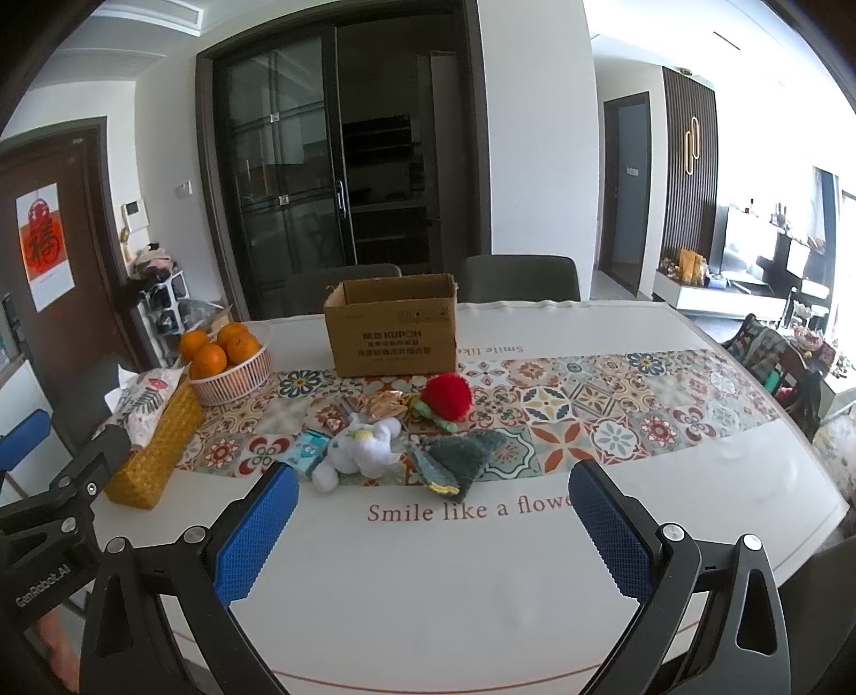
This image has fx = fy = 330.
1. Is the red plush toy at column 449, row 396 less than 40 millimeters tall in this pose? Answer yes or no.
no
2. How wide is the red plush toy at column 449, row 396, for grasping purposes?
74 millimeters
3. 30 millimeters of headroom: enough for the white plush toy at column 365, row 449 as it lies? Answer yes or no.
no
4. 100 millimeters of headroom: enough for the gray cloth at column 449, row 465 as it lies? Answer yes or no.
yes
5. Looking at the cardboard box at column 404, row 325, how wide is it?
225 millimeters
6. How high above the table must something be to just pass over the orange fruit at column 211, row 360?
116 millimeters
